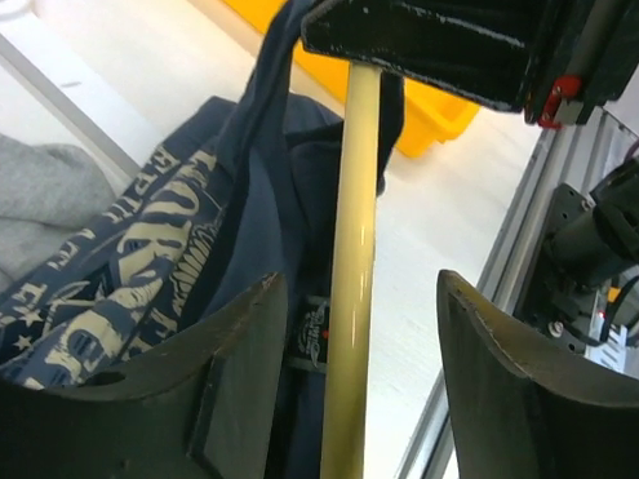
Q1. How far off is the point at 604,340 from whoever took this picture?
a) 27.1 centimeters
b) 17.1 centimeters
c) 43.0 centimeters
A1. c

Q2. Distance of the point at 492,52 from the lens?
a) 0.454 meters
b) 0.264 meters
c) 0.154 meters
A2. c

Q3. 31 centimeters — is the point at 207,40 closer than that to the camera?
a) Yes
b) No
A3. b

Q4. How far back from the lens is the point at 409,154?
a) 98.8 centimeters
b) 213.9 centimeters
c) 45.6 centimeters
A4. c

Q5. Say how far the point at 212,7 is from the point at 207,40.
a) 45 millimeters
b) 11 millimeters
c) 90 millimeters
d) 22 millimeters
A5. a

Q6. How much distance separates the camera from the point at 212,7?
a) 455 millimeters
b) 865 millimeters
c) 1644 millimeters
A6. a

